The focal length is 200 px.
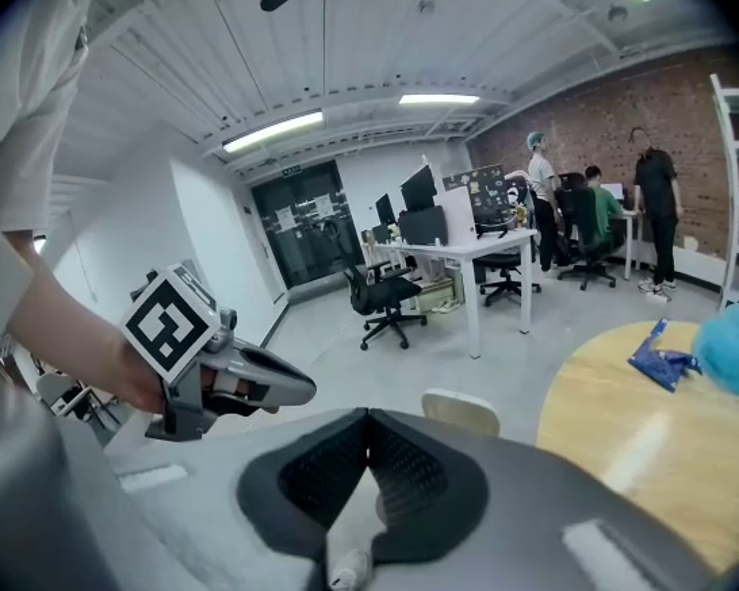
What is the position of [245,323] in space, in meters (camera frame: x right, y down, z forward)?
(-1.488, 0.328, 2.212)

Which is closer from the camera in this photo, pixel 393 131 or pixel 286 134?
pixel 286 134

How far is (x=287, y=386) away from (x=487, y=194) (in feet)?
4.365

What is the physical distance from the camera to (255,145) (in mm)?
2496

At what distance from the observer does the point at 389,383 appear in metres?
1.316

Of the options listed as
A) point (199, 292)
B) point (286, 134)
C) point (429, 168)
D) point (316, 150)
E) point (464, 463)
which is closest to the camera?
point (464, 463)

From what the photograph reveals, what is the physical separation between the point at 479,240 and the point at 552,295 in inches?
52.48

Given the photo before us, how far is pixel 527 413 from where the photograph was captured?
782 millimetres

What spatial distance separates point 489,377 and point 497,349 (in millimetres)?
303

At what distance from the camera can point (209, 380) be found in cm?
14.6

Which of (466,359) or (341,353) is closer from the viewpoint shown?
(466,359)

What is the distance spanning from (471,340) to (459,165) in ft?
15.257

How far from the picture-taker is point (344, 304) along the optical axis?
125.97 inches

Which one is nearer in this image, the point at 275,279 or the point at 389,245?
the point at 389,245

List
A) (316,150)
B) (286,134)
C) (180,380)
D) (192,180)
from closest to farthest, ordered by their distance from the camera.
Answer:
1. (180,380)
2. (192,180)
3. (286,134)
4. (316,150)

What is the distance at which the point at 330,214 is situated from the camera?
420.4 centimetres

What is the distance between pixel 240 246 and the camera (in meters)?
2.690

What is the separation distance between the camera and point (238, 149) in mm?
2440

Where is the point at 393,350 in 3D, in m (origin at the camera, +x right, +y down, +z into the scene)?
(0.201, 0.466, 1.670)

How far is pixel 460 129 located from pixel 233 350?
5.406 m

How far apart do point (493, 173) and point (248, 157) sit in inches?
134.58

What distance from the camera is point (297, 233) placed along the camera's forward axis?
418.2 cm

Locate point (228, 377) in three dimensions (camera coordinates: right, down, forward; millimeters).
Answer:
(-126, 72, 151)
